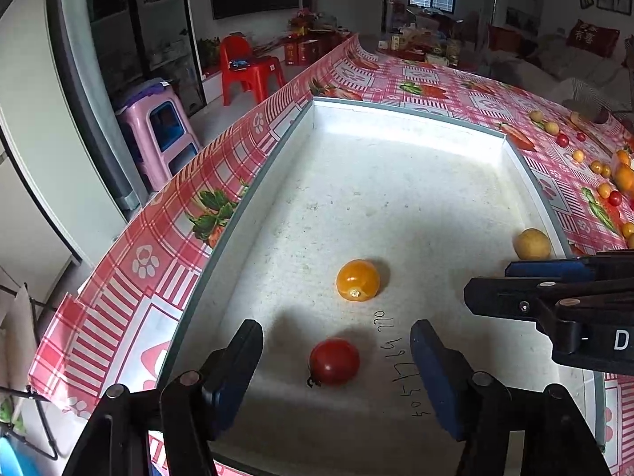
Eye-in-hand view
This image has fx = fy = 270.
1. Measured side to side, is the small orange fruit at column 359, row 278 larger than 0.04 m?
no
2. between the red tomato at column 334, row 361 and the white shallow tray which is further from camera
the white shallow tray
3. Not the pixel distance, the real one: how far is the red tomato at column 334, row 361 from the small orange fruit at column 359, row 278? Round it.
approximately 0.04 m
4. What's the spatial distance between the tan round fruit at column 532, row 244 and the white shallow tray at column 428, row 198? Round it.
approximately 0.09 m
